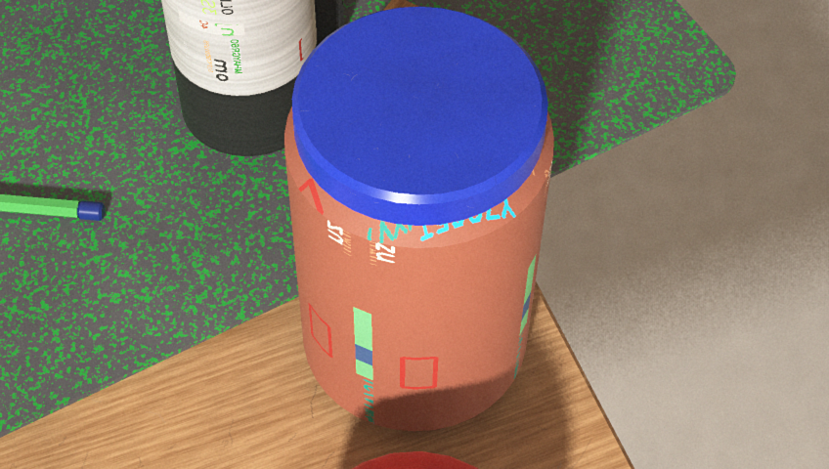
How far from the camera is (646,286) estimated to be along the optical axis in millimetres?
1635

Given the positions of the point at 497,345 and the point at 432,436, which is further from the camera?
the point at 432,436

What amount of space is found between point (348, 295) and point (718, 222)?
1.243 metres

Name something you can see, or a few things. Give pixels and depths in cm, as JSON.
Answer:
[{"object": "jar", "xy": [417, 213], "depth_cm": 45.2}]

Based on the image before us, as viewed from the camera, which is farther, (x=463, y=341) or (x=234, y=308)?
(x=234, y=308)

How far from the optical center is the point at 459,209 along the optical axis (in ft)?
1.489

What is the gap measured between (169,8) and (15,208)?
108 mm

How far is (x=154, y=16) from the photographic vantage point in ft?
2.246

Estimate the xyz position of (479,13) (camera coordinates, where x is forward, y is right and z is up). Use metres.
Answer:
(0.688, 0.029, 0.100)

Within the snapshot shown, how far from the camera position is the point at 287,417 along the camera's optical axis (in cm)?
57.3

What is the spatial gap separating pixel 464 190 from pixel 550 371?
0.156 metres

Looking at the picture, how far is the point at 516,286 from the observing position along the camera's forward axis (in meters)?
0.508

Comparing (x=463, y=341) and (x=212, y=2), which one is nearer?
(x=463, y=341)

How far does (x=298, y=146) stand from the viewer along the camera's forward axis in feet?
1.535

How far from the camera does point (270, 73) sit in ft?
1.970

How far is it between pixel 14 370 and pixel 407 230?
20.0cm

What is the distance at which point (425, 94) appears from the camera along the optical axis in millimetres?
470

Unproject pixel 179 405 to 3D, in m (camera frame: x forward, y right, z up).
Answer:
(0.575, -0.089, -0.065)
